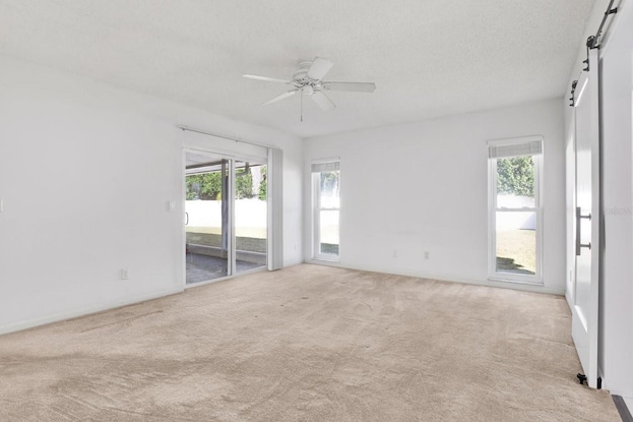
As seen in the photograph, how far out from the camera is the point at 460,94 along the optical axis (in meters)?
4.16

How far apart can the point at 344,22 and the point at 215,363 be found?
9.32 ft

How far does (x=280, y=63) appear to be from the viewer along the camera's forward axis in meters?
3.18

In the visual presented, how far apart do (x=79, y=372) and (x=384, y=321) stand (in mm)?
2632

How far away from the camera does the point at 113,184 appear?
12.7 ft

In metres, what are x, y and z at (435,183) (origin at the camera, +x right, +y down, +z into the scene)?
(1.97, -0.45, 5.28)

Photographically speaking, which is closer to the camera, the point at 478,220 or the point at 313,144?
the point at 478,220

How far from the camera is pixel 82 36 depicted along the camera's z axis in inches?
108

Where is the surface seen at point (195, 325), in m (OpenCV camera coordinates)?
(-1.23, 1.16, 3.24)

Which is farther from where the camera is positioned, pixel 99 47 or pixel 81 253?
pixel 81 253

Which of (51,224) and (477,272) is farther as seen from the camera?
(477,272)

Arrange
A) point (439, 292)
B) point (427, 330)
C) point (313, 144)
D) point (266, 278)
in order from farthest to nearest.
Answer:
point (313, 144) > point (266, 278) > point (439, 292) > point (427, 330)

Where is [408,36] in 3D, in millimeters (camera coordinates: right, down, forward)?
(791, -1495, 2733)

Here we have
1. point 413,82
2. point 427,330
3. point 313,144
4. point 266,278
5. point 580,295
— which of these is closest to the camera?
point 580,295

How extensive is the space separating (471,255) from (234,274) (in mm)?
3865

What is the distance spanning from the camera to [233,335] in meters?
3.00

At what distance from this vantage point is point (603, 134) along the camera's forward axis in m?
1.96

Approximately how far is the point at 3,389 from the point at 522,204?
5.81 meters

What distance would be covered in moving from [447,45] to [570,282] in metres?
3.07

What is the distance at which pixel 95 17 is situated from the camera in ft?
8.12

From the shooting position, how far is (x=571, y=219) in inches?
137

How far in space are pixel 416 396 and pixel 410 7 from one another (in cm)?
269

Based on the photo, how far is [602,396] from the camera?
199 centimetres
